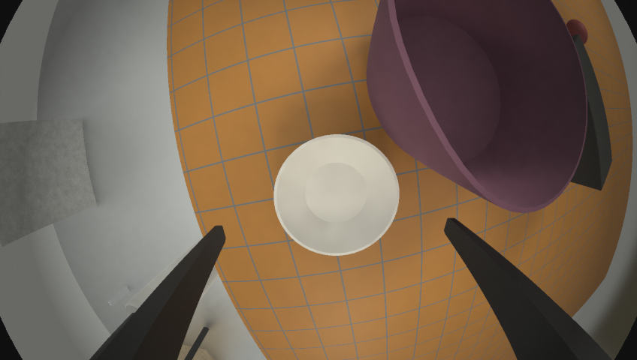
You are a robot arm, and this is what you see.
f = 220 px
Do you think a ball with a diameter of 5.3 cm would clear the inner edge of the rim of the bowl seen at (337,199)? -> yes
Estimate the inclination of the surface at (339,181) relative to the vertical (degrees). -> 90
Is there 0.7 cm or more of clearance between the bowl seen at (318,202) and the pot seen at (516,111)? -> yes
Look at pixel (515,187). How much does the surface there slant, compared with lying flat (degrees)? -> 86
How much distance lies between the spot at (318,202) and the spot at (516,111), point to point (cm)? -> 19.0
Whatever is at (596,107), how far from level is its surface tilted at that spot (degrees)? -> 0
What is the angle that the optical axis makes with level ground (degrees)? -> 79
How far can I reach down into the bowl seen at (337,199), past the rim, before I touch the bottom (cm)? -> 1.6
